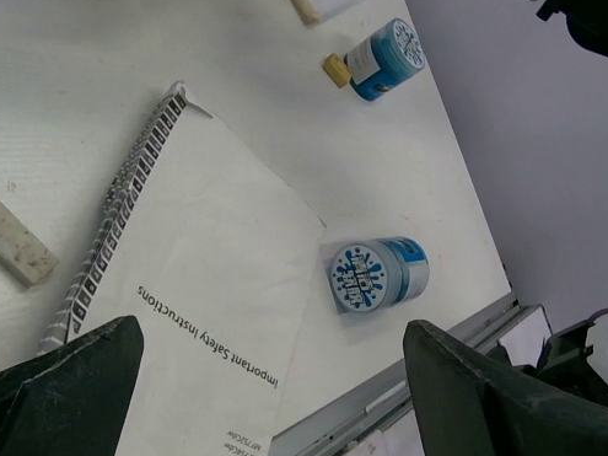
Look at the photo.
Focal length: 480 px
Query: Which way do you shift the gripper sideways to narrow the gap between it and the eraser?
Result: left
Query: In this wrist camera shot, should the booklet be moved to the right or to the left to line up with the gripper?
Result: right
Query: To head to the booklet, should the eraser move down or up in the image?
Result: down
